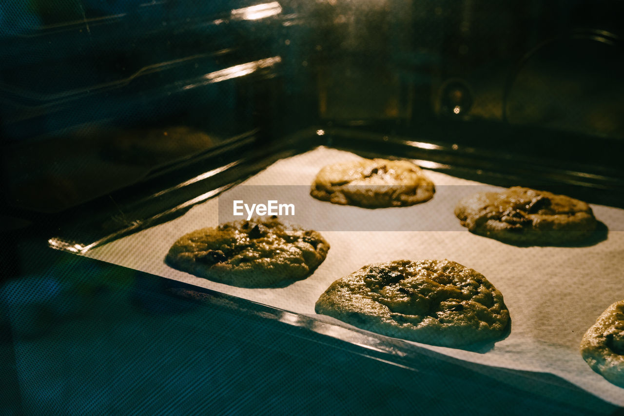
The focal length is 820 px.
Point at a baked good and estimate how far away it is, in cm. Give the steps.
Pixel: (420, 303)
Endpoints: (322, 293), (508, 310)
Size in pixels = sqrt((508 - 322)^2 + (310 - 293)^2) = 187 px
Actual size: about 9.3 cm
Distance from the camera = focal length * actual size / size in pixels = 820 * 9.3 / 187 = 40.8 cm
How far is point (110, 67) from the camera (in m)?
0.43
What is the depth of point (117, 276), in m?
0.41
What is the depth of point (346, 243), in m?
0.47
